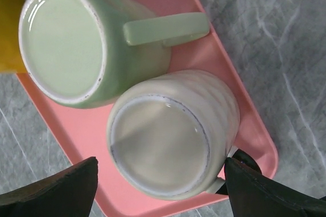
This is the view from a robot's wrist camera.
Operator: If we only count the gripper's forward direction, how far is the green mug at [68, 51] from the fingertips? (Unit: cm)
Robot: 4.9 cm from the fingertips.
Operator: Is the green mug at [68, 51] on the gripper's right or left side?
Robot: Left!
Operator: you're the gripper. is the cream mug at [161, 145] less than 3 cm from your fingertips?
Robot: Yep
